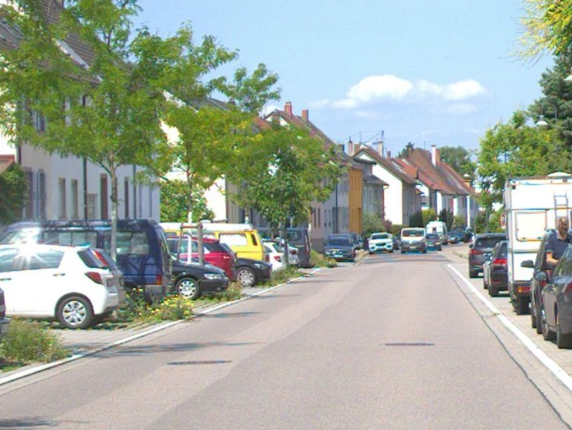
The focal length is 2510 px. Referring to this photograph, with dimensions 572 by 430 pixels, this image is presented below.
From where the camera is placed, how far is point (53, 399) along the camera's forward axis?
25918 mm

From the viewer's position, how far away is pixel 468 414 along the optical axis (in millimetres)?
22186

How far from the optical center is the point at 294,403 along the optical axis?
23572 mm

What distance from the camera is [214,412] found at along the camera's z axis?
74.4 feet

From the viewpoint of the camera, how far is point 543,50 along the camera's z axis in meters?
28.1
